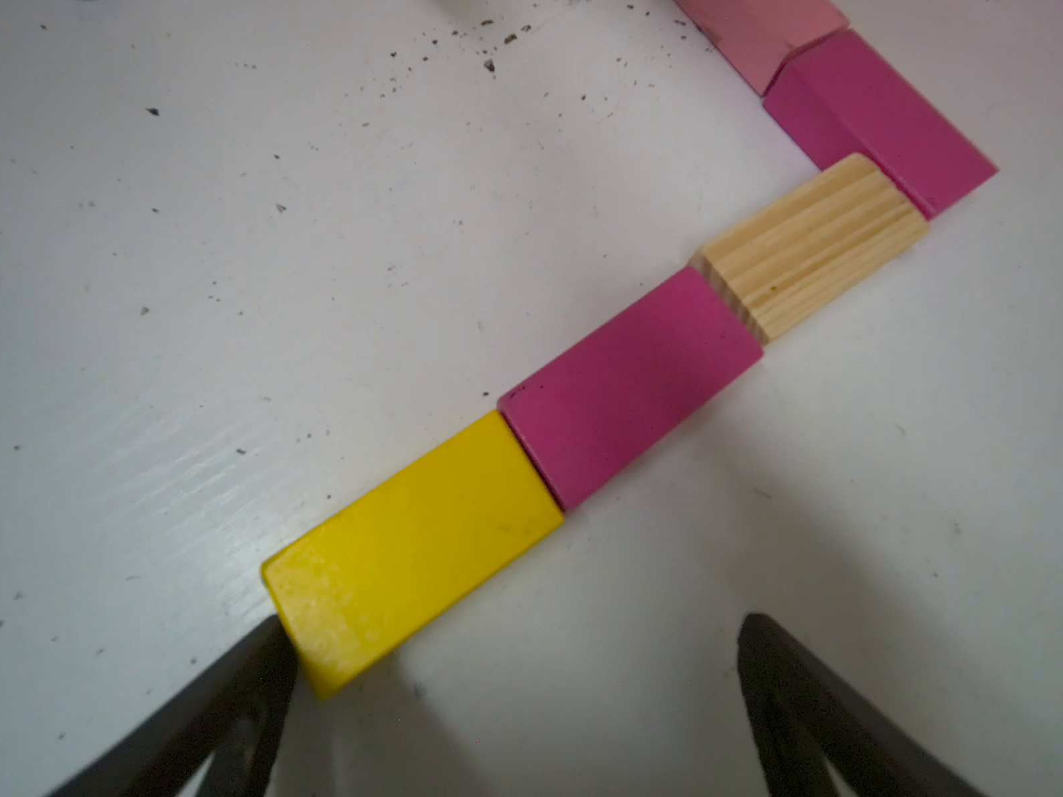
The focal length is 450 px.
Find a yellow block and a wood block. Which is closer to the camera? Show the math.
Yellow block: pixel (397, 557), depth ≈ 9.5 cm
Wood block: pixel (782, 264), depth ≈ 11.8 cm
Compare the depths: 9.5 < 11.8
Answer: yellow block
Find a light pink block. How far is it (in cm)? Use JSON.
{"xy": [756, 31], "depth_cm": 14.6}
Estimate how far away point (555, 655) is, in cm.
10.1
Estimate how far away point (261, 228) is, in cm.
12.9
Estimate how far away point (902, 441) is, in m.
0.122
